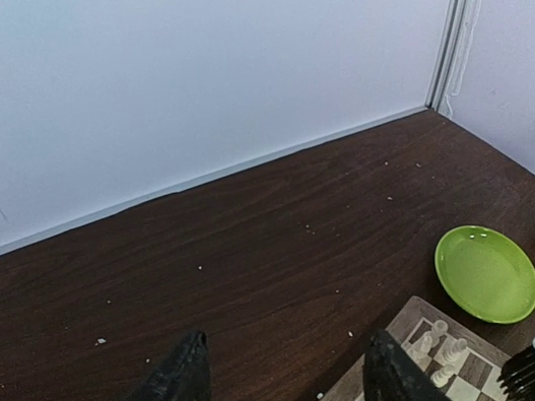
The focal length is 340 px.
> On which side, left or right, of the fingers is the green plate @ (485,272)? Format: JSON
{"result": "right"}
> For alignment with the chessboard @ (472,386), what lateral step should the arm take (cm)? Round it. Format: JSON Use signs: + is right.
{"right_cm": 17}
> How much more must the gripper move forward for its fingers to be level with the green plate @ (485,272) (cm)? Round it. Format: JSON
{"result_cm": 22}
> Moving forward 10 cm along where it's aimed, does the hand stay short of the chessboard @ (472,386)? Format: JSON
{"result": false}
